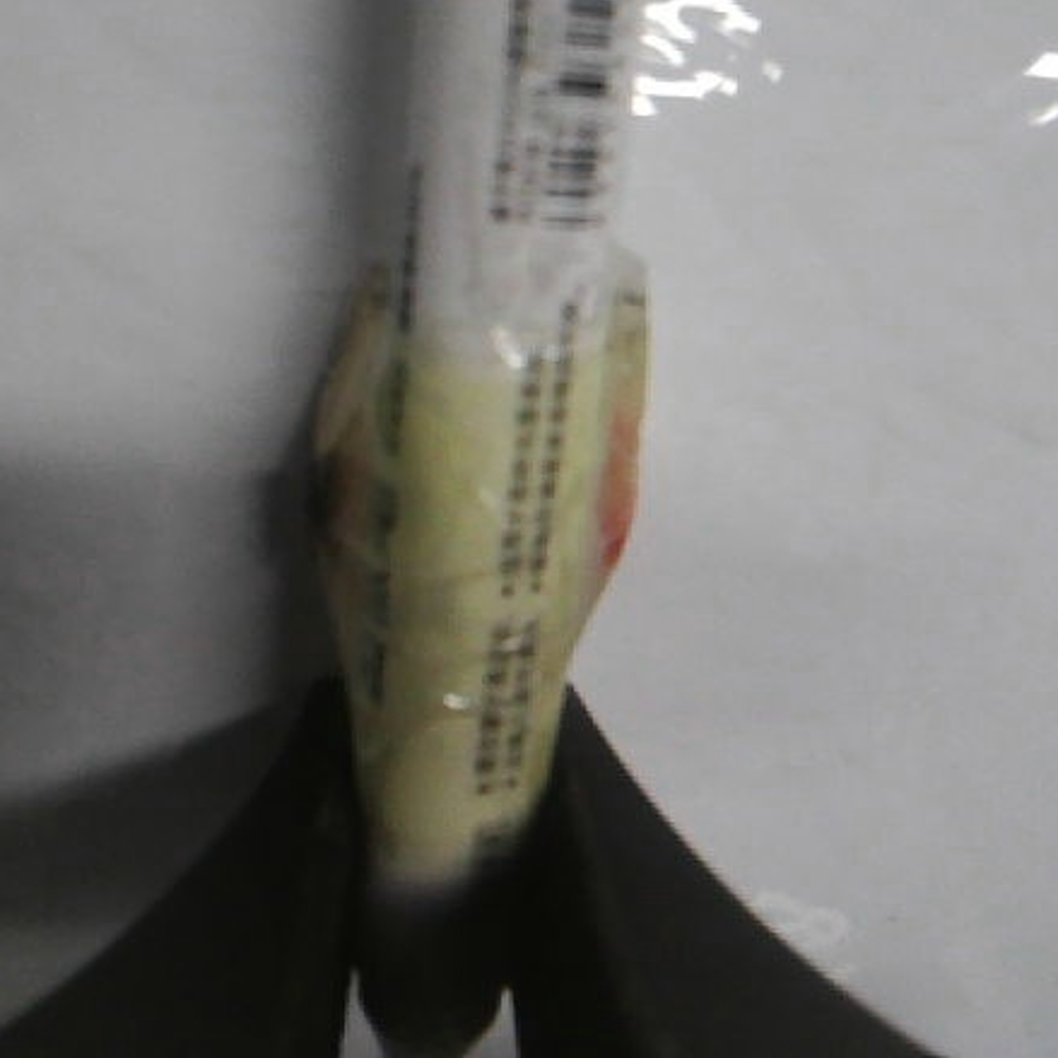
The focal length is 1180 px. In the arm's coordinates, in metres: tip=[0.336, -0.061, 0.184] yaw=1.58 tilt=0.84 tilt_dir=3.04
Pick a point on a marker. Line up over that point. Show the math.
Marker: pixel (504, 456)
Spot straight below the gripper: (441, 769)
Gap right in the picture ≈ -0.003 m
Gap up in the picture ≈ 0.010 m
Picture right, in the arm's axes = (cos(yaw), sin(yaw)) = (cos(1.58), sin(1.58)) = (-0.009, 1.000)
Picture up, in the arm's axes = (-sin(yaw), cos(yaw)) = (-1.000, -0.009)
Move = gap right × picture right + gap up × picture up = -0.003 × (-0.009, 1.000) + 0.010 × (-1.000, -0.009) = (-0.010, -0.003) m
New position = tip + move = (0.336, -0.061) + (-0.010, -0.003) = (0.326, -0.064) m
Distance to move = √((-0.010)² + (-0.003)²) = 0.010 m
Already lined up (within 0.02 m)? 0.010 < 0.02, so yes
